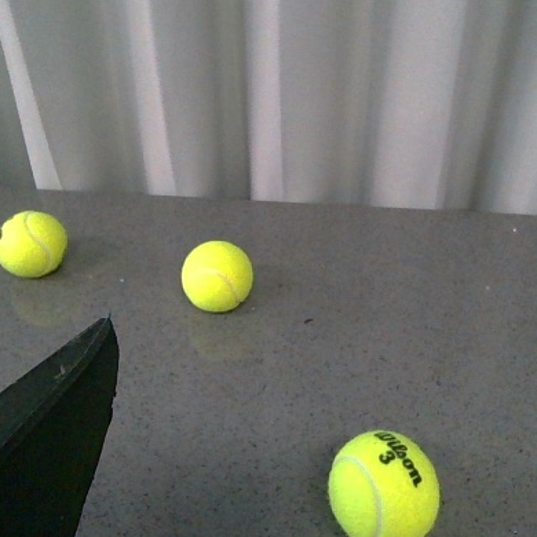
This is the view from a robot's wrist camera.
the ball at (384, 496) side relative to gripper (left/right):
Right
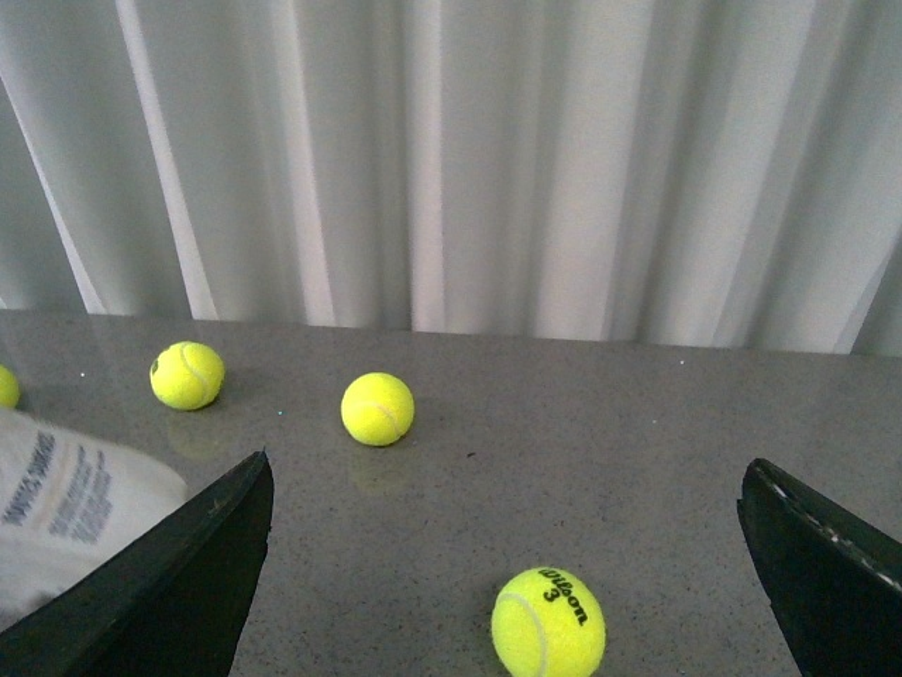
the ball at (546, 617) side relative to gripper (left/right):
Right
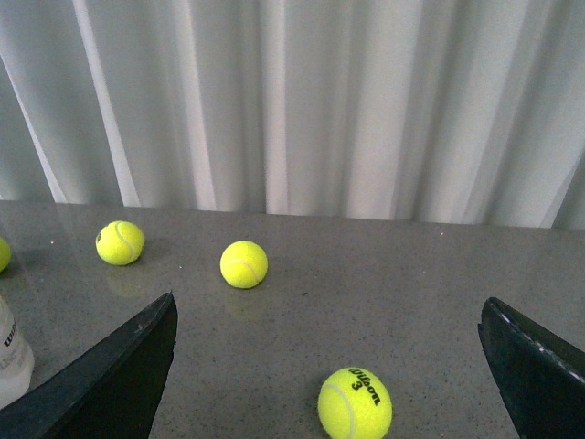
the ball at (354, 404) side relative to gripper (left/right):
Right
